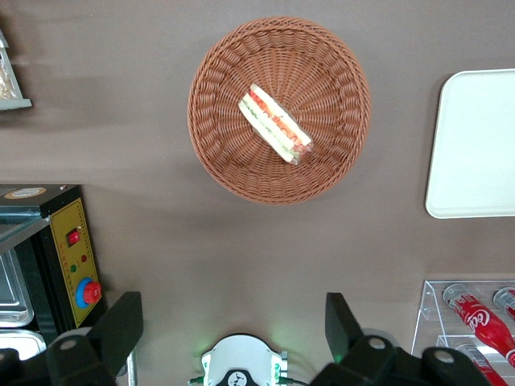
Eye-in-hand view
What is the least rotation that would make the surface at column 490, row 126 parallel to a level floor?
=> 0 deg.
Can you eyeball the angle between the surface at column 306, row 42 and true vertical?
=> 26 deg.
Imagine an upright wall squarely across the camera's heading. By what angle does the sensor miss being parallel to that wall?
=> 71 deg.
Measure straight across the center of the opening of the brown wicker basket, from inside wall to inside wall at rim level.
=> 0.272 m.
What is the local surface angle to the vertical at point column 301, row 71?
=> 85 deg.
